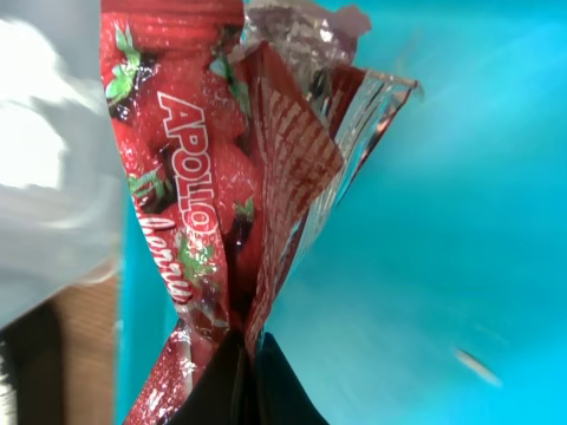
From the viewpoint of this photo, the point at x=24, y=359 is 20.1 cm away.
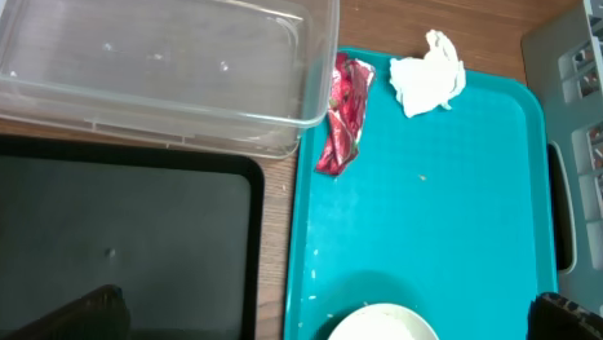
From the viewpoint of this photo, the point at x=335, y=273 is 42.6 cm away.
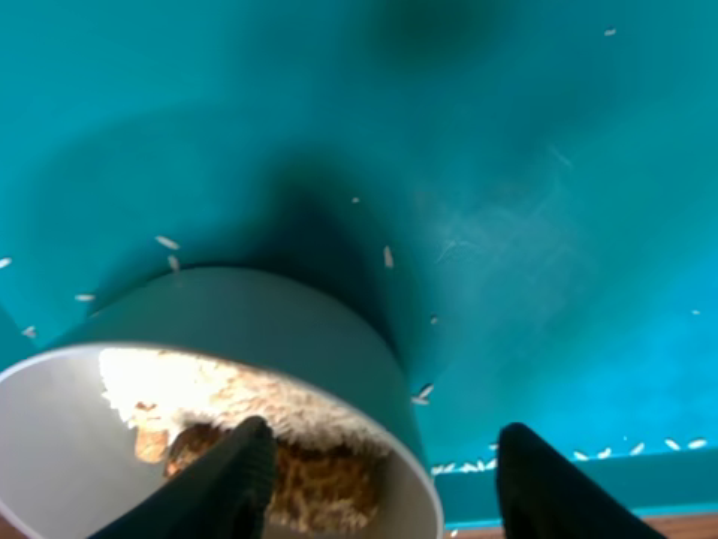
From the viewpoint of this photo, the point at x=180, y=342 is 9.7 cm away.
